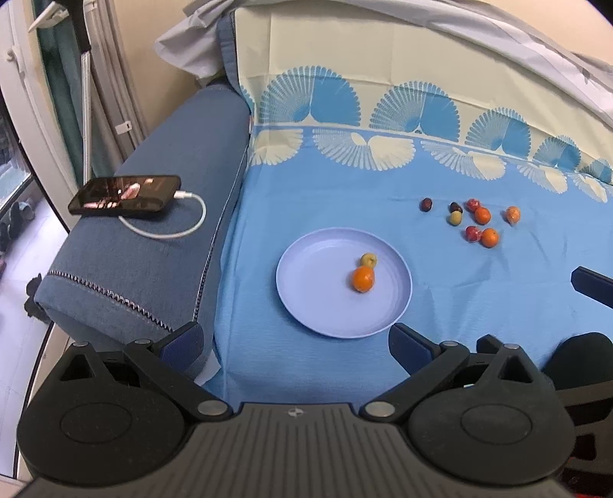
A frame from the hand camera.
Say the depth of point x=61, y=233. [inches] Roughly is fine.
33in
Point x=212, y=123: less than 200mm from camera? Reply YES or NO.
NO
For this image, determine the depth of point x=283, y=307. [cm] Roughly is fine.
40cm
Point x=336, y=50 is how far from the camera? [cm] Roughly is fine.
58cm
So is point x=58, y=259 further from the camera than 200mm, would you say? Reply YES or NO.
YES
